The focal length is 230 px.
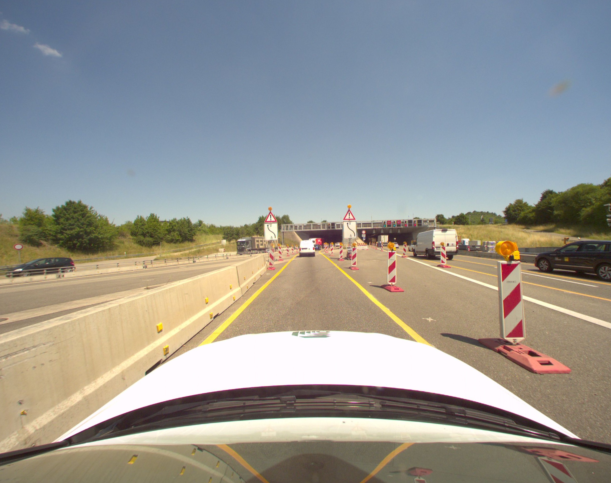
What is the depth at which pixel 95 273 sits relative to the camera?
19126 millimetres

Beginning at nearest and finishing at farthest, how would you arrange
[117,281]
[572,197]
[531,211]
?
[117,281] → [572,197] → [531,211]

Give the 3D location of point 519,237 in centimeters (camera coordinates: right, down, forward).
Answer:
(3961, -79, 4286)

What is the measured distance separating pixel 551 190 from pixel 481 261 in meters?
81.1

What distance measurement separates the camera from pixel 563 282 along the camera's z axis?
8.89m

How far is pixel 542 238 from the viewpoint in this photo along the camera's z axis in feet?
121

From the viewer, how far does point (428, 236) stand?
20.6 meters

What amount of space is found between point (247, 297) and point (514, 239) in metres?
53.0

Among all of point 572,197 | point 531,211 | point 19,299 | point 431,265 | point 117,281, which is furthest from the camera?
point 531,211

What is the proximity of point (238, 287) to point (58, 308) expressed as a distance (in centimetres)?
449

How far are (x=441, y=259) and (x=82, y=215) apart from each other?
57302 millimetres

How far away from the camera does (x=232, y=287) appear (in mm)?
6354

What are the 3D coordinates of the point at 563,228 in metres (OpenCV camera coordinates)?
(56.81, -2.77, 50.88)

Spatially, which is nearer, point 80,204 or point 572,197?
point 80,204

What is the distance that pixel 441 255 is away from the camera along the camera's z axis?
14.3 meters

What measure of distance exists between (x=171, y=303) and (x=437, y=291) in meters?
7.18

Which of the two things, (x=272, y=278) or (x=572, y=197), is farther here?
(x=572, y=197)

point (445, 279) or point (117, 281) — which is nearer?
point (445, 279)

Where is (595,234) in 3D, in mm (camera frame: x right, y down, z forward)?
(48400, -1199, 38442)

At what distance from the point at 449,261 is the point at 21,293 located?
68.8ft

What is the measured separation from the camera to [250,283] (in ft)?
27.0

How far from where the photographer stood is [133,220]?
2280 inches

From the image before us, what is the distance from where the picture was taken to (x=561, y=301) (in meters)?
5.91
